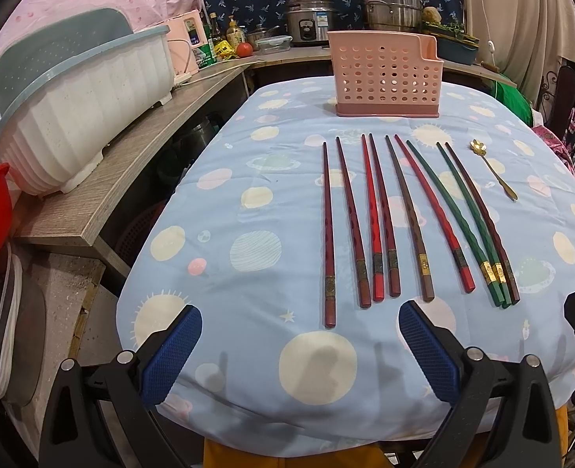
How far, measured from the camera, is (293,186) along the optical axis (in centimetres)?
25.9

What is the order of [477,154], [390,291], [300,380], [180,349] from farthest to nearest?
[477,154], [390,291], [300,380], [180,349]

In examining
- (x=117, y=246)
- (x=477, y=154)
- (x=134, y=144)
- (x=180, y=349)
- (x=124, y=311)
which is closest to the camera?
(x=180, y=349)

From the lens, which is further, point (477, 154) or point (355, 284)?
point (477, 154)

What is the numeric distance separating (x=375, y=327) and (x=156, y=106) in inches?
21.91

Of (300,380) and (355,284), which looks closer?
(300,380)

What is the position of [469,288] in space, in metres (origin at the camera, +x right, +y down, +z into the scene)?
(0.139, 0.042, 0.144)

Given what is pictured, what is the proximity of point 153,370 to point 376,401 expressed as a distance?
5.05 inches

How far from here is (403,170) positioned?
0.25 m

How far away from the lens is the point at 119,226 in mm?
566

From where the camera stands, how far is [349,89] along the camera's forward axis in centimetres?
32.4

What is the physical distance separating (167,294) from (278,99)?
44.2 centimetres

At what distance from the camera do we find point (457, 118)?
311 mm

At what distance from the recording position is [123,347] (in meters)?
0.17

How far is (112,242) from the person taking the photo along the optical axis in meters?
0.54

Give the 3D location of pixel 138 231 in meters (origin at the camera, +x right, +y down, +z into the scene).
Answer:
(-0.418, -0.007, 0.586)

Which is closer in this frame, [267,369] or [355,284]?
[267,369]

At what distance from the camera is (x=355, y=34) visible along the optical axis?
9.60 inches

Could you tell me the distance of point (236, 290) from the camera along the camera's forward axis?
190 millimetres

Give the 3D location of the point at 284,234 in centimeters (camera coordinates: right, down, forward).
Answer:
(-0.2, 0.0, 21.8)

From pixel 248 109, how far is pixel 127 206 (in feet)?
1.48

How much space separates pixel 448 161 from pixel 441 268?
161 millimetres

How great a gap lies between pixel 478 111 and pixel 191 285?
573 millimetres
